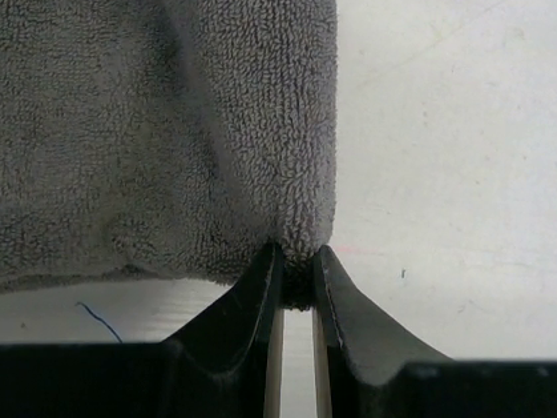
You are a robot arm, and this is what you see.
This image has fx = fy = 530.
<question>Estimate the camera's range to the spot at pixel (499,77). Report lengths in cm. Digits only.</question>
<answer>27.2</answer>
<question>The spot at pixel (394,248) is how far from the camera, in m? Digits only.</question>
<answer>0.248</answer>
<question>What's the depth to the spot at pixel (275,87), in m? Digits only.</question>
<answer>0.132</answer>
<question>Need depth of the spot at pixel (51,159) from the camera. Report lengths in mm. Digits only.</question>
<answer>153</answer>
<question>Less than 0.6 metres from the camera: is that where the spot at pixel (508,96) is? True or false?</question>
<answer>True</answer>
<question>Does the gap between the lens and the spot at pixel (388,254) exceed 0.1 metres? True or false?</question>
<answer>True</answer>
